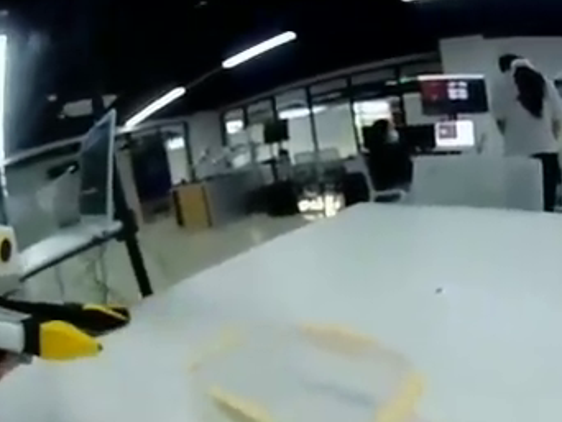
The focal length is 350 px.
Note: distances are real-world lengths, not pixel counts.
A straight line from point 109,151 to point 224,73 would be five hundred forty-six centimetres long.
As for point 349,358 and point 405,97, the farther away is point 405,97.
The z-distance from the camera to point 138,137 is five hundred twenty-eight centimetres.
